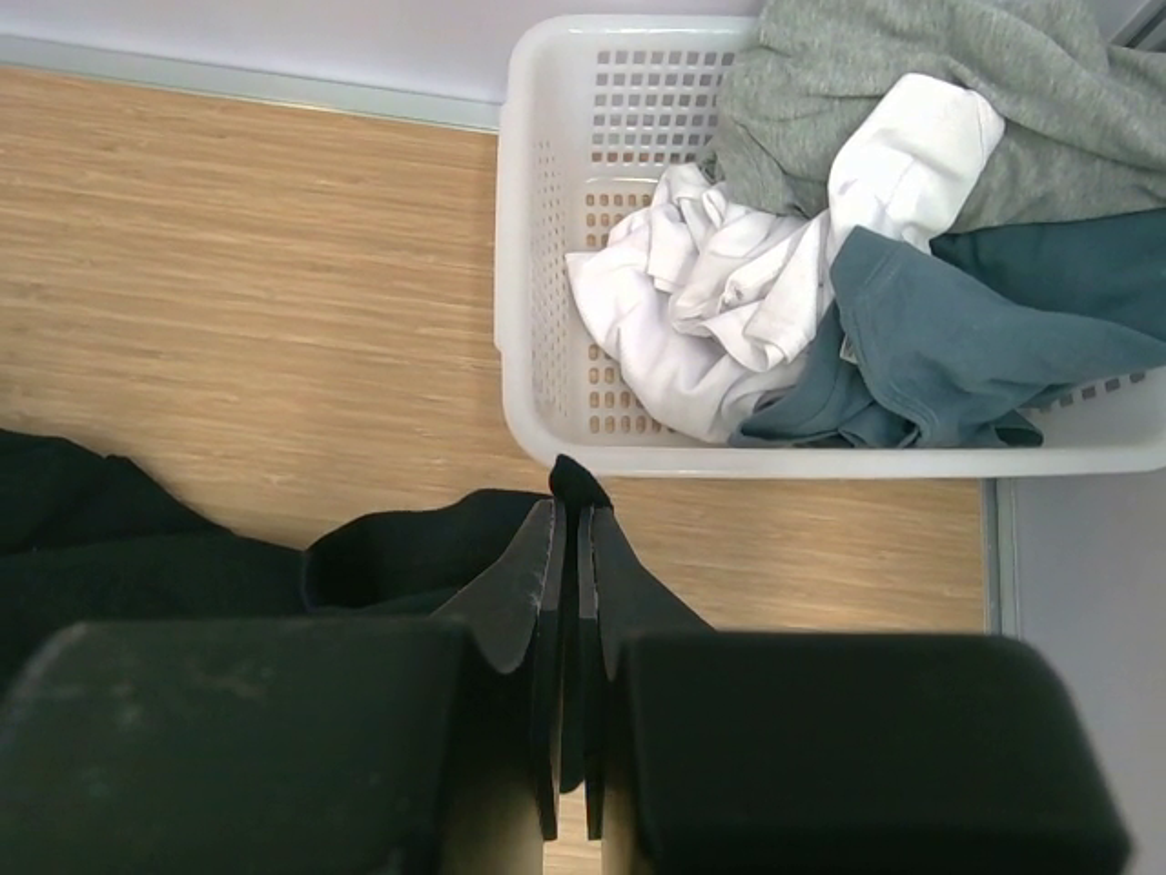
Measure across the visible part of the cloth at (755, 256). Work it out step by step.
True span ≈ 22.5 cm
Endpoints: (623, 369), (954, 88)
Apparent span = √((954 − 623)² + (369 − 88)²) = 434 px
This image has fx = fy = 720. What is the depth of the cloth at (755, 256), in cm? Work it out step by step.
Distance = focal length × true span / apparent span = 720 × 22.5 / 434 = 37.3 cm
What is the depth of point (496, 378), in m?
0.450
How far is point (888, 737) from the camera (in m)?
0.031
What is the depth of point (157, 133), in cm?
48.4
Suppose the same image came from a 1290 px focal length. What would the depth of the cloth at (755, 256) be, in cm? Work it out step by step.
Distance = focal length × true span / apparent span = 1290 × 22.5 / 434 = 66.9 cm
